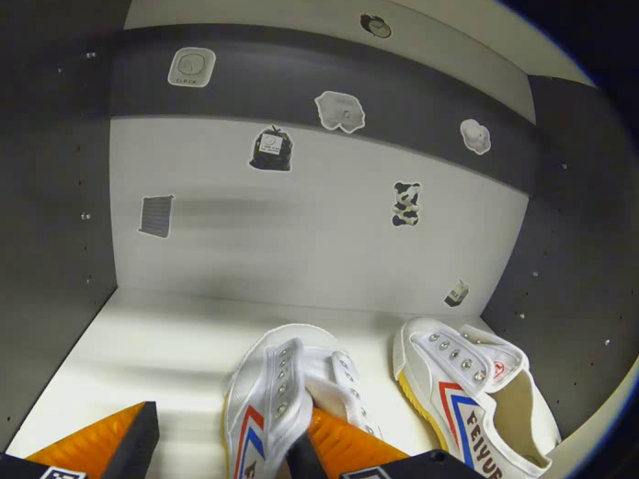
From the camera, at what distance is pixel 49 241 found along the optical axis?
13.0 cm

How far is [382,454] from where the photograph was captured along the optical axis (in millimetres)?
81

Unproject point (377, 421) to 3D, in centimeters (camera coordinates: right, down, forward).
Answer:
(5.9, 15.2, 18.6)

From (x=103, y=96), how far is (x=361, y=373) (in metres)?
0.357

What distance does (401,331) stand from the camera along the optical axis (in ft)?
0.907

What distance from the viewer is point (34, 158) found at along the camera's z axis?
104 millimetres

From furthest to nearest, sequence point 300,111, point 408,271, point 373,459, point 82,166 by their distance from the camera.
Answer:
1. point 408,271
2. point 300,111
3. point 82,166
4. point 373,459

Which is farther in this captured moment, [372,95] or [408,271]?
[408,271]

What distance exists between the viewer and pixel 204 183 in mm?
249

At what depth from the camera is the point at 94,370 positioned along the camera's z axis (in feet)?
0.500

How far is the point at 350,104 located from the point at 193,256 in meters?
0.234

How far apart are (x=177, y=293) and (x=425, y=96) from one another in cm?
36.7

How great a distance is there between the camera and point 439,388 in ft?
0.604

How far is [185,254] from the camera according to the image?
0.912 ft

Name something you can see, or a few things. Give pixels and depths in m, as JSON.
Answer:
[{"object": "cabinet shelf", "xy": [145, 351], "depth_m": 0.197}, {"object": "back wall", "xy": [312, 241], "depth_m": 0.307}]

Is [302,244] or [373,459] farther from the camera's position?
[302,244]

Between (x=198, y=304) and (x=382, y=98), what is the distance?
0.309 meters

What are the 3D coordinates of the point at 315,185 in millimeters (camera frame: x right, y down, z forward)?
(-1, -58, 279)
